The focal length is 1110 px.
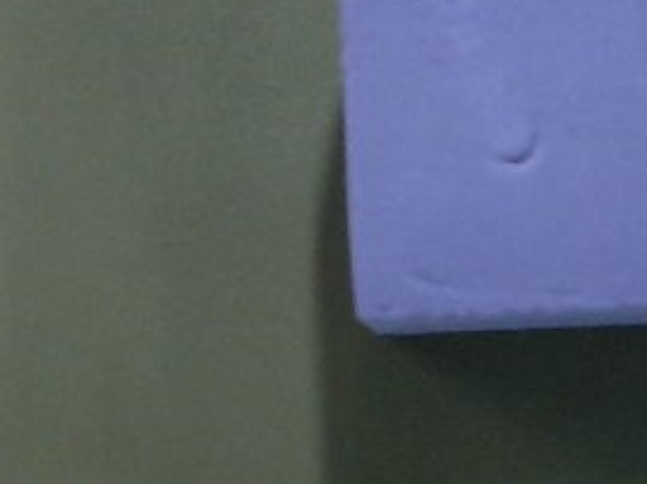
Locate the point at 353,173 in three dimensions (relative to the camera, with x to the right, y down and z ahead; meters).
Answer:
(0.004, -0.009, 0.140)

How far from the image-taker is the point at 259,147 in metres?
0.20

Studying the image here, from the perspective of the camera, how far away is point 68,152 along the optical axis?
0.674 feet

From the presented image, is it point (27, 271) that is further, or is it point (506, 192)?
point (27, 271)

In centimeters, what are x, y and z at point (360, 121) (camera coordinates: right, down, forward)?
(0.5, -1.5, 14.0)

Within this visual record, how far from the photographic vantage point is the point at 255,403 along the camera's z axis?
0.650 feet

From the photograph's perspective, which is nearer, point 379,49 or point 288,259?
point 379,49

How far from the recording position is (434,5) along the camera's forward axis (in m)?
0.14

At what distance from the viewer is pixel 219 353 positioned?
0.20 m

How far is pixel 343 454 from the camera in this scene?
19.6 centimetres

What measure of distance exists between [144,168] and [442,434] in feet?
0.24

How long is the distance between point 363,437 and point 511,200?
72 millimetres

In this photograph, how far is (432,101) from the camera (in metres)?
0.14

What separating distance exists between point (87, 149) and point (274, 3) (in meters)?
0.04

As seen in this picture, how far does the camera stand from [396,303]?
0.452 feet

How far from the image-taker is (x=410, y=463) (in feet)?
0.64

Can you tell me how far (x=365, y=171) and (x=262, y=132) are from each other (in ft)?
0.22

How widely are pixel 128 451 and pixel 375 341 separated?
48mm

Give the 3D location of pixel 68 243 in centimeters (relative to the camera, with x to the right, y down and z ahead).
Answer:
(-4.6, 0.0, 20.4)

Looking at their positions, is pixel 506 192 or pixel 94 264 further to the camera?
pixel 94 264
